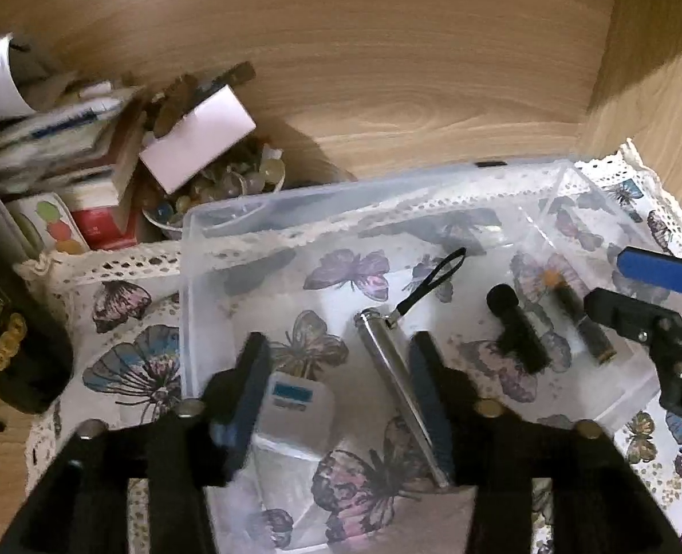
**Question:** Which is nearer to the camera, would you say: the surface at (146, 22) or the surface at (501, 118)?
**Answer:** the surface at (146, 22)

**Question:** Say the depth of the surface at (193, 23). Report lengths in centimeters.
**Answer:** 19.0 cm

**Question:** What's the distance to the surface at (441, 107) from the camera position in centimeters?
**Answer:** 30.7 cm

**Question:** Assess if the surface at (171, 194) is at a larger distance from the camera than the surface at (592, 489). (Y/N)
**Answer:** Y

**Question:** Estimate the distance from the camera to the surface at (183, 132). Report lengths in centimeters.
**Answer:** 18.5 cm

